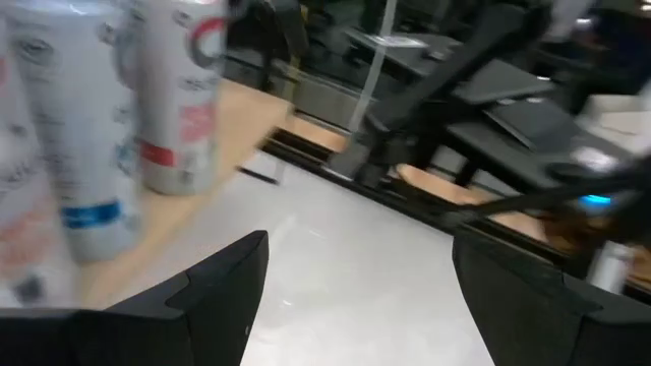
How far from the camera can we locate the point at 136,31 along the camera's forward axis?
0.19 meters

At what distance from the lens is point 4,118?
0.11 m

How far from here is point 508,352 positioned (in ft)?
0.26

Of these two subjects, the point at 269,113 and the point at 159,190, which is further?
the point at 269,113

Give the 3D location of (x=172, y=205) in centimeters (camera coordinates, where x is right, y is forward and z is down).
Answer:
(-12.3, 25.9, 1.6)

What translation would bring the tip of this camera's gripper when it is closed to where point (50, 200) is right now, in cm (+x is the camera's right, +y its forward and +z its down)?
(-13.1, 3.1, -1.3)

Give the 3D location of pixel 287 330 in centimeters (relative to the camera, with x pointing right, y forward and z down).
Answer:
(-4.6, 36.4, 16.1)

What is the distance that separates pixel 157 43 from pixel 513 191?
780 millimetres

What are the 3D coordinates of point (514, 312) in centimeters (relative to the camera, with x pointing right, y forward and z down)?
(4.3, 7.5, 2.9)

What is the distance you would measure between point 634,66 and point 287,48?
3.33 metres

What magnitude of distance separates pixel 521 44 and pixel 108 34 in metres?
0.52

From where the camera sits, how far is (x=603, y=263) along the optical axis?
1.576ft

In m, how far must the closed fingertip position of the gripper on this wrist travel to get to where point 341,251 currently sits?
0.37

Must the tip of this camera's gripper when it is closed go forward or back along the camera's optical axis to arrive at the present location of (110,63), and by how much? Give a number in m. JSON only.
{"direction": "forward", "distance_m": 0.037}

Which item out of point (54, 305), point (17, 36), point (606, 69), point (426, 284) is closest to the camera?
point (17, 36)

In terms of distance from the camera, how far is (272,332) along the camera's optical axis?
358 mm

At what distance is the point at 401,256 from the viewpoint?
19.71 inches

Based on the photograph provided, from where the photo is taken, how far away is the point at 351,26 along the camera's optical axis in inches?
38.94

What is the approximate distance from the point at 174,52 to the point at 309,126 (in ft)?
1.79

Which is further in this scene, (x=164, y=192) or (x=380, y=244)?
(x=380, y=244)

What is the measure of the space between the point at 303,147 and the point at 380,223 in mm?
216

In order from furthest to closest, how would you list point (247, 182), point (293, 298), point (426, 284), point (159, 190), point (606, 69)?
point (606, 69), point (247, 182), point (426, 284), point (293, 298), point (159, 190)

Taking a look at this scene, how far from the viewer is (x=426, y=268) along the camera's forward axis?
49.4 centimetres

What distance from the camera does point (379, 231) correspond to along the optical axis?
1.743ft

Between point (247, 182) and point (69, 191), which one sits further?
point (247, 182)

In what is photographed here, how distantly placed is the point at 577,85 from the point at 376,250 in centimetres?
318.4

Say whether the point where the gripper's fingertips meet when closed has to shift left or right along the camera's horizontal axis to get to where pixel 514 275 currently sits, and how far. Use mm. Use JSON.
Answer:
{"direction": "right", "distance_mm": 32}
